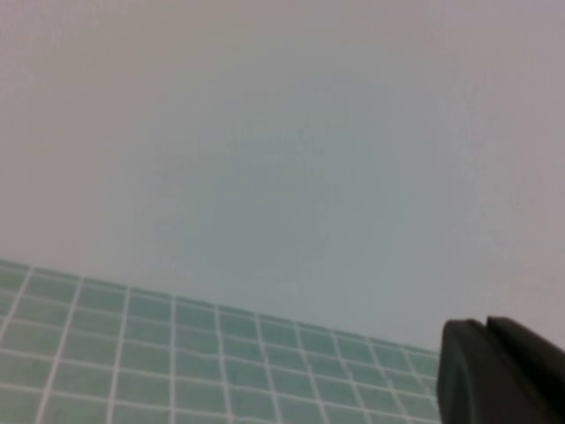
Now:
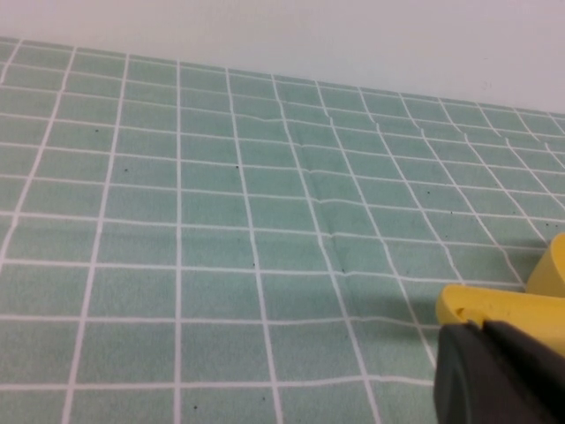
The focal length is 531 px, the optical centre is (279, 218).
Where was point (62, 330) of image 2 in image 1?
out of view
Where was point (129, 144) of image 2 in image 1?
[64, 381]
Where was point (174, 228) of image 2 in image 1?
out of view
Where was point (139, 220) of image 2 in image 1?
out of view
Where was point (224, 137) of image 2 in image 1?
[161, 374]
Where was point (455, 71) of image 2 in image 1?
[382, 314]
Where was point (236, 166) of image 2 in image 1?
[167, 410]
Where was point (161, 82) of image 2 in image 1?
[108, 309]
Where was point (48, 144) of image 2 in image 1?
out of view
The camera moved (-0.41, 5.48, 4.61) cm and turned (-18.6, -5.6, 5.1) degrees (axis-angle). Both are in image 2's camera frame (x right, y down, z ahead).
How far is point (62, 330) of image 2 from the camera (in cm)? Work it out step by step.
Match in image 1: out of view, so can't triangulate
Depth ≈ 27.6 cm
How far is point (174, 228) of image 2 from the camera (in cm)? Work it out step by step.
Match in image 1: out of view, so can't triangulate
Depth ≈ 35.1 cm
